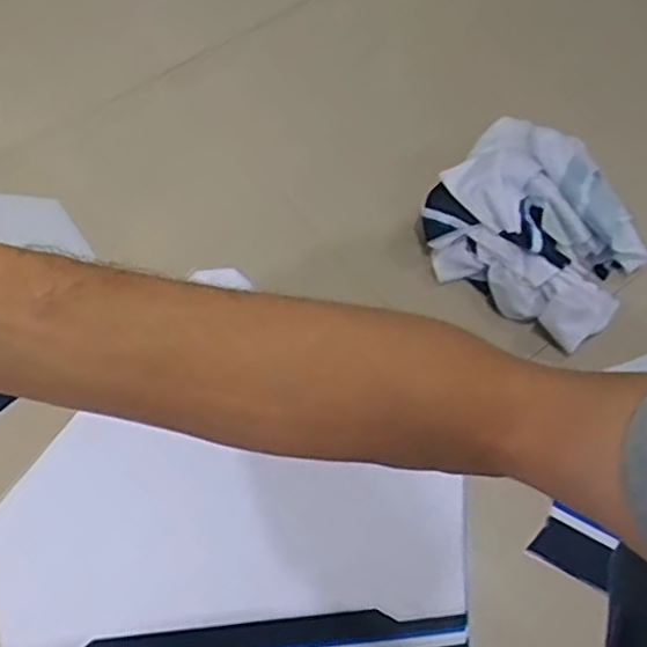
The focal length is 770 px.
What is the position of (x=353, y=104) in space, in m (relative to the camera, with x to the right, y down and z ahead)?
(0.046, -0.337, 1.197)

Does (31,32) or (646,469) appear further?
(31,32)

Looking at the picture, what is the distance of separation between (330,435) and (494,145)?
663 mm

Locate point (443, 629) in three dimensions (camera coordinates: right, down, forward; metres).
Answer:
(0.114, 0.289, 0.711)

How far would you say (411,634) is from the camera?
701 mm

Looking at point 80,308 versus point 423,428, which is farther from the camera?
point 423,428

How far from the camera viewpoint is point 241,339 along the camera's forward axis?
0.32 meters

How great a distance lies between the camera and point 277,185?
117.0cm

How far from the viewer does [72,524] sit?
2.286 ft

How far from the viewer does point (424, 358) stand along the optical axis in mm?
348

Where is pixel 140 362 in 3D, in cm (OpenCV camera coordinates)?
(-7.5, 1.6, 31.2)

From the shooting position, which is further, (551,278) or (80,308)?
(551,278)

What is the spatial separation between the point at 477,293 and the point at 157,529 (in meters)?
0.44

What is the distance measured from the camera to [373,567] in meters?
0.72

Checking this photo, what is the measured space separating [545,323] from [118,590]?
0.53m

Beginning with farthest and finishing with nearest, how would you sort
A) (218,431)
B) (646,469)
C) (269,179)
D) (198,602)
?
(269,179), (198,602), (218,431), (646,469)

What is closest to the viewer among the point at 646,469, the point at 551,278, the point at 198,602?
the point at 646,469

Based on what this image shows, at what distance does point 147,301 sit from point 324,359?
8.0 centimetres

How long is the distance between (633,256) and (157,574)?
0.65 m

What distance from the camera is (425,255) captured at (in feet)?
2.95

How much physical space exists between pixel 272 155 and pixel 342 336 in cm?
84.2

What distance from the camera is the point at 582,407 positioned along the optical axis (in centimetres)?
34.8

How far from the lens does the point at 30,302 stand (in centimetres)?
29.1
